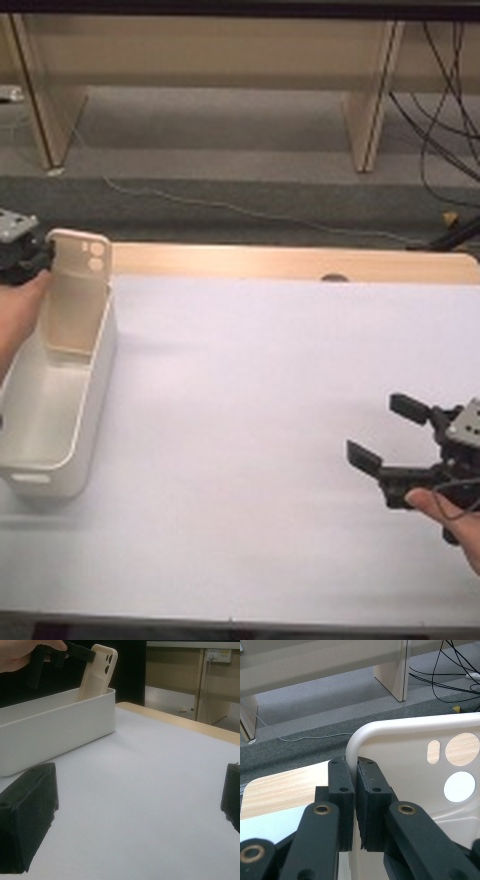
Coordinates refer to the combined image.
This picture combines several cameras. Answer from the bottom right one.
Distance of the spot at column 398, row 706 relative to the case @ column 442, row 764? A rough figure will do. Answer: Roughly 160 cm.
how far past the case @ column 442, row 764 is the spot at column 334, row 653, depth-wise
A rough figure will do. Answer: 120 cm, approximately.
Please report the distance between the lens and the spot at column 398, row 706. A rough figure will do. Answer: That's 165 cm.
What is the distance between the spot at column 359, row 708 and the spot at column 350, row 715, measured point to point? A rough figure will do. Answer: My estimate is 12 cm.
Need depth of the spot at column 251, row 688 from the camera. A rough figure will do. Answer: Estimated at 127 cm.
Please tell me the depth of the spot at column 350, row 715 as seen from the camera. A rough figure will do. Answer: It's roughly 162 cm from the lens.
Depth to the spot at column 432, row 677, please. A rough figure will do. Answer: I'd estimate 188 cm.
